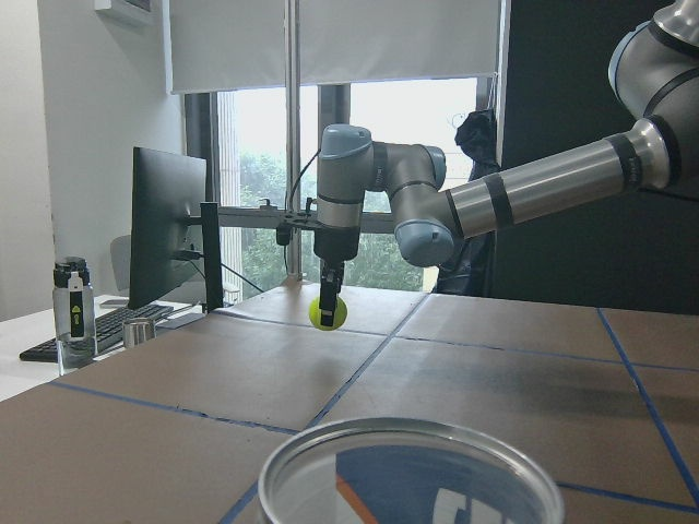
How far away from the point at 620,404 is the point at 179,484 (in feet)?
1.83

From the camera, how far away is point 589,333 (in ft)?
3.26

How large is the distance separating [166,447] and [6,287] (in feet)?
7.05

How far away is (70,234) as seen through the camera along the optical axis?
220.5cm

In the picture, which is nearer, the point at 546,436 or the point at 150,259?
the point at 546,436

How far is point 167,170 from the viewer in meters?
1.10

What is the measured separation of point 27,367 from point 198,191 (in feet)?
1.84

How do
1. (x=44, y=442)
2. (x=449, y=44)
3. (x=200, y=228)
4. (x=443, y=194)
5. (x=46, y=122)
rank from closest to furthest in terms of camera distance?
(x=44, y=442) → (x=443, y=194) → (x=200, y=228) → (x=46, y=122) → (x=449, y=44)

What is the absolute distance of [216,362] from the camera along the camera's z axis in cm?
80.9

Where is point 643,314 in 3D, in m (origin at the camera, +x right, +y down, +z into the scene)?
(0.654, 0.112, 1.130)

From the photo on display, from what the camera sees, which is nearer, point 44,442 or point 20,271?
point 44,442

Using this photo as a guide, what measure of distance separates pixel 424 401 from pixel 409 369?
0.374 ft

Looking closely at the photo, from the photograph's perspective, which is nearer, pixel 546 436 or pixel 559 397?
pixel 546 436

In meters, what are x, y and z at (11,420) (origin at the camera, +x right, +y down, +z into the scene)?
(-0.406, 0.187, 0.606)

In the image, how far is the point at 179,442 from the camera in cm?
56.3

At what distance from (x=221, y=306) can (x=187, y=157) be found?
375 millimetres

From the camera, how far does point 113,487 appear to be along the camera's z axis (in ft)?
1.57

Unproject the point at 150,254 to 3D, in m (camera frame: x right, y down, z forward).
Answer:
(-0.406, -0.020, 1.031)

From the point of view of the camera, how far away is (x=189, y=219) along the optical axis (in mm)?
1253

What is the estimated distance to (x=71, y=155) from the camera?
2.21 m

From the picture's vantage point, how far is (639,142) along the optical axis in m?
0.62

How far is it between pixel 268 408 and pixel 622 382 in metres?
0.51

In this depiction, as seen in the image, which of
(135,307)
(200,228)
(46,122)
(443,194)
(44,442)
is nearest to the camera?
(44,442)
